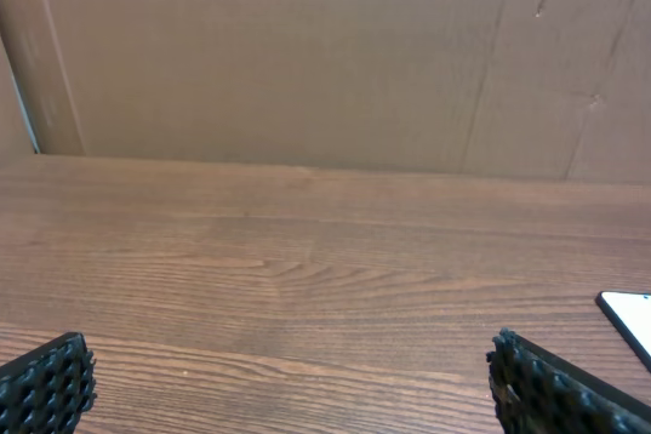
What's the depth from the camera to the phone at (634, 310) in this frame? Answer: about 329 millimeters
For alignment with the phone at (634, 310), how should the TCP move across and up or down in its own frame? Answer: right: 298 millimeters, down: 144 millimeters
